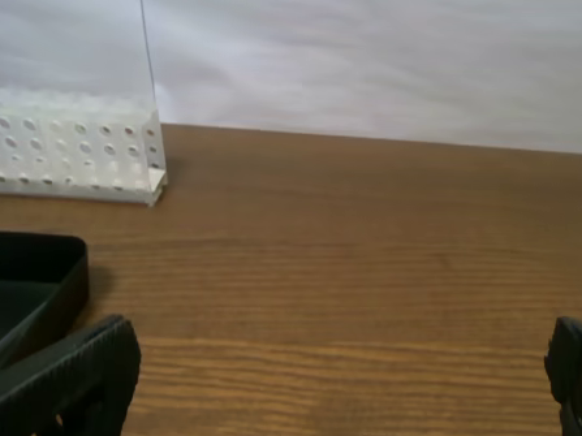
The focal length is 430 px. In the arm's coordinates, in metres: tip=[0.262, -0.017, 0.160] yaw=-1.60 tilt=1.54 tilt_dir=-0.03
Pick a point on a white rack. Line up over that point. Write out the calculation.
White rack: at (44, 143)
Spot straight below the gripper: below the image
Gap right in the image ≈ -0.279 m
Gap up in the image ≈ 0.304 m
Image right, in the arm's axes = (cos(yaw), sin(yaw)) = (cos(-1.60), sin(-1.60)) = (-0.029, -1.000)
Image up, in the arm's axes = (-sin(yaw), cos(yaw)) = (1.000, -0.029)
Move = gap right × image right + gap up × image up = -0.279 × (-0.029, -1.000) + 0.304 × (1.000, -0.029) = (0.312, 0.270) m
Target = tip + move = (0.262, -0.017) + (0.312, 0.270) = (0.574, 0.253) m
Length of the move = √(0.312² + 0.270²) = 0.413 m
Already lined up (within 0.02 m)? 0.413 ≥ 0.02, so no
